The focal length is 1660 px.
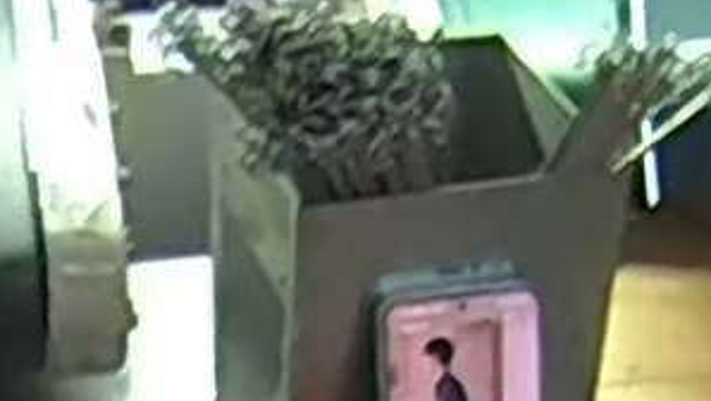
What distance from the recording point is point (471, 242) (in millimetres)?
725

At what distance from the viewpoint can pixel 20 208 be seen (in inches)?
32.32

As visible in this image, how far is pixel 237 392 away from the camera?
897mm

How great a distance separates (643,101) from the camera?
0.67m

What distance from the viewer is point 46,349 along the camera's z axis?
0.80 m

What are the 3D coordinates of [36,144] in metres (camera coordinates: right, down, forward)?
(-0.166, -0.029, 0.863)

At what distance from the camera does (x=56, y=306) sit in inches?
31.22

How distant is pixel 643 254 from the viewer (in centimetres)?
98.3

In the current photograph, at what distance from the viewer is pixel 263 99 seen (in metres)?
0.63

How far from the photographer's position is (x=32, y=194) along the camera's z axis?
0.83 meters
